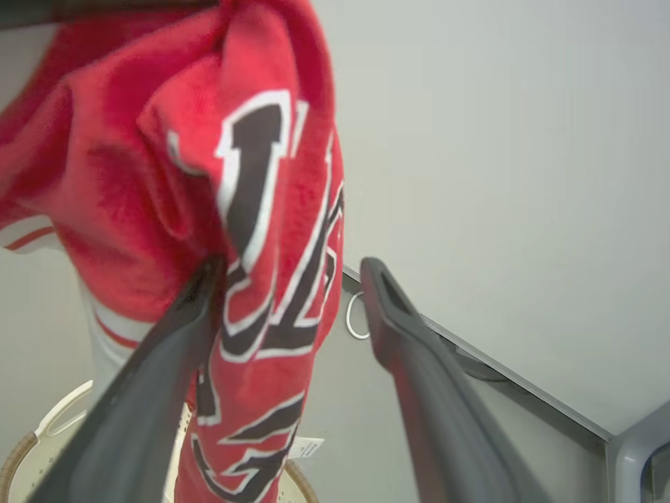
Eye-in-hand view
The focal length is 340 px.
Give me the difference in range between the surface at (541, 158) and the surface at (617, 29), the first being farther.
9.6 centimeters
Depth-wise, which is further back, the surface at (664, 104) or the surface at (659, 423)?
The surface at (659, 423)
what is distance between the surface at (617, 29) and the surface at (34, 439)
80.3 centimeters
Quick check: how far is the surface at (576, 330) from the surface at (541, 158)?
28.4 centimeters
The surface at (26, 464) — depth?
30.9 centimeters
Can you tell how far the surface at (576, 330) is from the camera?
58.0 centimeters
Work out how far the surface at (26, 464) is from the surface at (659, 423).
86.7 centimeters
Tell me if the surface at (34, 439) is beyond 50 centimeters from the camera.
No
